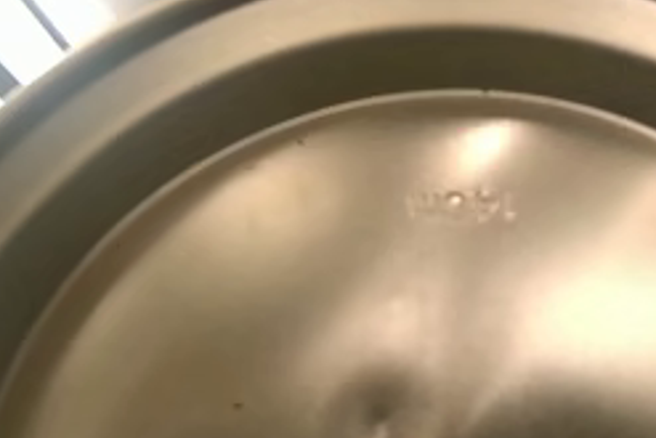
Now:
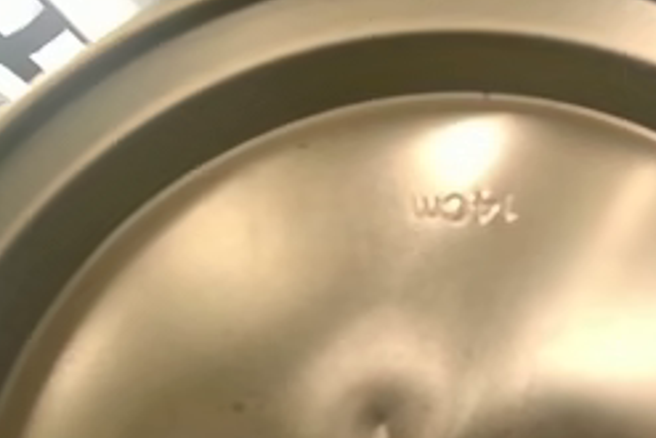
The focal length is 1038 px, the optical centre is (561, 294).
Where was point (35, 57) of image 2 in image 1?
hidden
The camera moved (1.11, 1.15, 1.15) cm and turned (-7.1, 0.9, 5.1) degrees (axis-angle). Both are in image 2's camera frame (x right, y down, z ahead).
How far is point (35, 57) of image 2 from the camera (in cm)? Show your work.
In image 1: hidden, so can't triangulate
Estimated depth ≈ 214.9 cm
